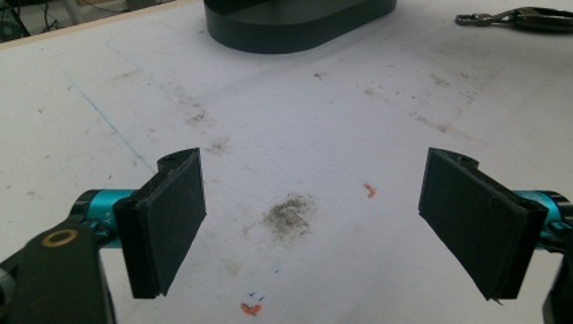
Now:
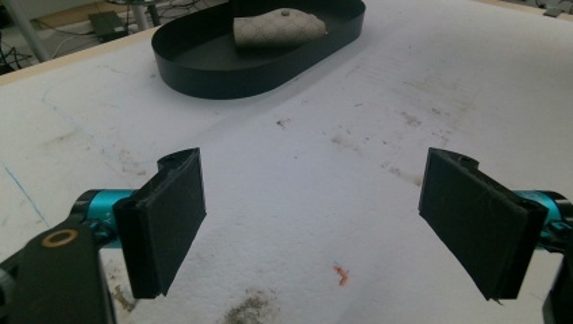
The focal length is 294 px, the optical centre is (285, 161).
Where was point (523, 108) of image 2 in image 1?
[552, 78]
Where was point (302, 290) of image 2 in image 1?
[335, 198]
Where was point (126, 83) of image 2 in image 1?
[178, 36]
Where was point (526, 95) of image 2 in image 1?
[557, 67]
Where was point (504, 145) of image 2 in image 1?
[528, 106]
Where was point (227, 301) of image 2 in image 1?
[272, 200]
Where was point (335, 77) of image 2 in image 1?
[369, 42]
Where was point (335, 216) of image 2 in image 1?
[366, 148]
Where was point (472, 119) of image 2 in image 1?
[499, 84]
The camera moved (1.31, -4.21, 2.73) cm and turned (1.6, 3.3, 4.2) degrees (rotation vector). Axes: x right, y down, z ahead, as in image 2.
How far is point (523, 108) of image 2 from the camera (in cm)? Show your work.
Match in image 1: (552, 78)
Lens distortion: small
Corrected for the turn = (552, 78) rotated by (-1.6, -3.3, -4.2) degrees = (515, 73)
Disparity in y = 73 - 108 = -35 px
Pixels from centre = 73 - 161 = -88 px
Depth = (focal length * move down - pixels from centre * move ahead) / disparity = (294 * (-4.21) - (-88) * 2.73) / (-35) = (-1237.74 - (-240.24)) / (-35) = -997.5 / (-35) = 28.5 cm
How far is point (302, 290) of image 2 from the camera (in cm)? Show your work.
Match in image 1: (335, 198)
Lens distortion: small
Corrected for the turn = (335, 198) rotated by (-1.6, -3.3, -4.2) degrees = (321, 203)
Disparity in y = 203 - 290 = -87 px
Pixels from centre = 203 - 161 = 42 px
Depth = (focal length * move down - pixels from centre * move ahead) / disparity = (294 * (-4.21) - 42 * 2.73) / (-87) = (-1237.74 - 114.66) / (-87) = -1352.4 / (-87) = 15.5 cm
